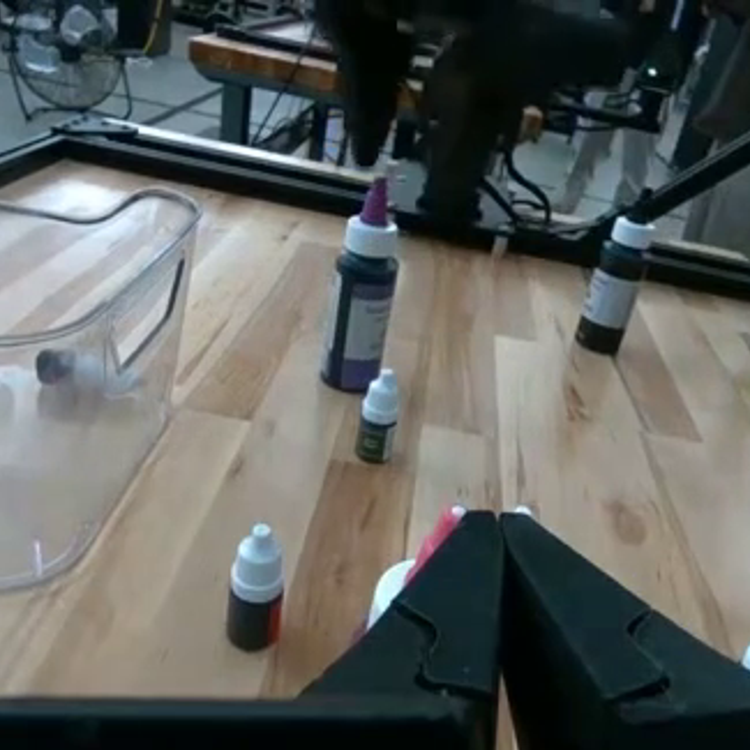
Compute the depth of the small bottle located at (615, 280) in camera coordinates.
528 millimetres

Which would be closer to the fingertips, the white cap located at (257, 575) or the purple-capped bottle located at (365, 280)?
The white cap

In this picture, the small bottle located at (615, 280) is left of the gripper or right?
Right

